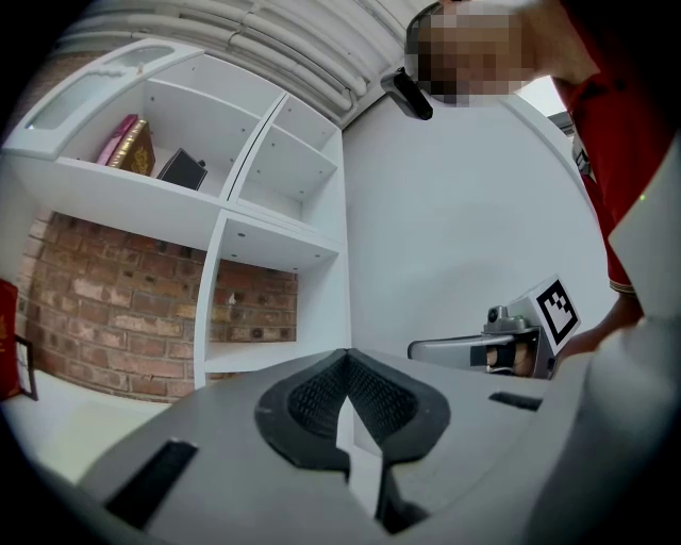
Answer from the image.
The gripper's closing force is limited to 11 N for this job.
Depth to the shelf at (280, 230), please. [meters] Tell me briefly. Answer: I'd estimate 0.305 meters.
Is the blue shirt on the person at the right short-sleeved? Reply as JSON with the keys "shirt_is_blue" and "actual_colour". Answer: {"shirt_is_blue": false, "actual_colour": "red"}
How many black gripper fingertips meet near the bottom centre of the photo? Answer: There are two black gripper fingertips.
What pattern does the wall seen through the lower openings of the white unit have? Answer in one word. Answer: Brick
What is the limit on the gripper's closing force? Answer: The closing force is limited to 11 N.
